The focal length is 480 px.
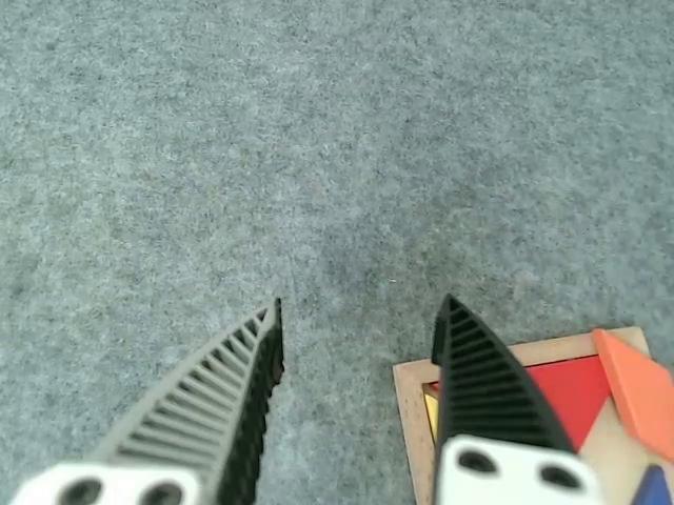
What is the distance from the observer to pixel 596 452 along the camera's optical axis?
7.49 inches

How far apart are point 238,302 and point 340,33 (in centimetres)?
12.0

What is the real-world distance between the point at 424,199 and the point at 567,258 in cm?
6.6

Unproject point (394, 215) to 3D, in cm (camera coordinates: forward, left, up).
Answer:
(19.5, -2.7, 1.4)

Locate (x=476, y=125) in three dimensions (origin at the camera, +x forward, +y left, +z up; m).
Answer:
(0.201, -0.063, 0.052)

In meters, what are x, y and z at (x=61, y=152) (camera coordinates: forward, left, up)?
(0.186, 0.103, 0.038)

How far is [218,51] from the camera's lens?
197 mm

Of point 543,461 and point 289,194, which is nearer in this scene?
point 543,461

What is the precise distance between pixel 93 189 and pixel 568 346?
0.653 ft

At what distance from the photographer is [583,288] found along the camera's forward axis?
0.202 m

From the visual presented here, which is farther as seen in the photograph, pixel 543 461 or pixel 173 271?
pixel 173 271

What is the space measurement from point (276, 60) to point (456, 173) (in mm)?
88

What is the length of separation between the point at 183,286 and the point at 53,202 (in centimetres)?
5.9

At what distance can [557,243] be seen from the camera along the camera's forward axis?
0.202 metres

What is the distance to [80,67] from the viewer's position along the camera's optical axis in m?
0.190

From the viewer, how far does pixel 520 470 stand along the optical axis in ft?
0.264

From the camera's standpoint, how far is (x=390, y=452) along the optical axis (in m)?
0.192

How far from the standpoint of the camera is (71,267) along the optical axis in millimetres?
186

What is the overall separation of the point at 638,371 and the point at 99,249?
21.7 centimetres

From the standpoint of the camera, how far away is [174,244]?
189 millimetres
